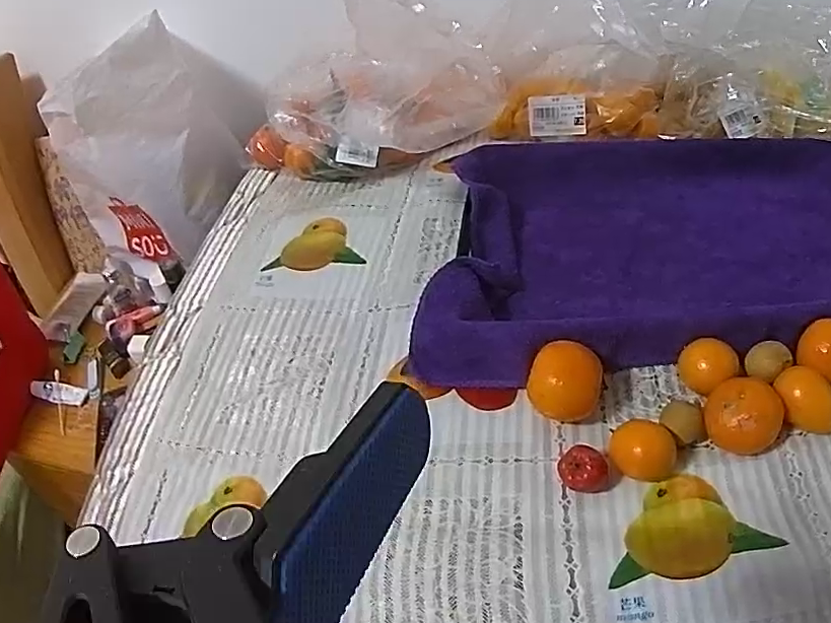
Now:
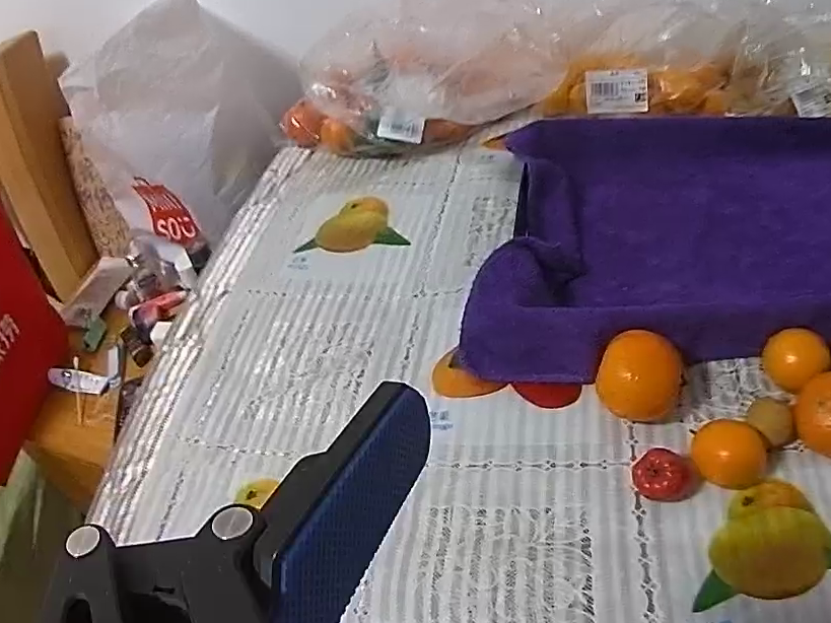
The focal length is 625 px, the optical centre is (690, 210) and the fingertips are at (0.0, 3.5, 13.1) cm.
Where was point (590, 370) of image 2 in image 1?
[522, 377]
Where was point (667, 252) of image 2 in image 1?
[598, 269]
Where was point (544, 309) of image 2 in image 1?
[483, 323]
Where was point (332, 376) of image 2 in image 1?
[297, 384]
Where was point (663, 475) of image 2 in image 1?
[583, 468]
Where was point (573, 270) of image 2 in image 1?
[511, 286]
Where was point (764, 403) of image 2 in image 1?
[678, 405]
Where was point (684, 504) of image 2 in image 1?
[604, 495]
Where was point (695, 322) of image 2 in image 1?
[618, 333]
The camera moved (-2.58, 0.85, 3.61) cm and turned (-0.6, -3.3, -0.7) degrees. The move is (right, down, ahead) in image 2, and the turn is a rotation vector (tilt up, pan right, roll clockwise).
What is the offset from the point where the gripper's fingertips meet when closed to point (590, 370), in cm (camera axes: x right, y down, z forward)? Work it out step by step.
Same point in image 1: (522, 377)
Lens distortion: too large to triangulate
Depth ≈ 30.8 cm
Right of the camera ≈ -5.1 cm
Down from the camera ≈ 8.1 cm
From the fingertips = (right, down, depth) − fingertips = (-5.1, 8.1, 30.8) − (0.0, 3.5, 13.1) = (-5.1, 4.6, 17.7) cm
Between the fingers? no
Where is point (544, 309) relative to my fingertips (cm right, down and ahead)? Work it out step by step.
Same point in image 1: (483, 323)
Lens distortion: too large to triangulate
Depth ≈ 30.2 cm
Right of the camera ≈ -7.3 cm
Down from the camera ≈ 4.9 cm
From the fingertips = (right, down, depth) − fingertips = (-7.3, 4.9, 30.2) − (0.0, 3.5, 13.1) = (-7.3, 1.4, 17.1) cm
Between the fingers? no
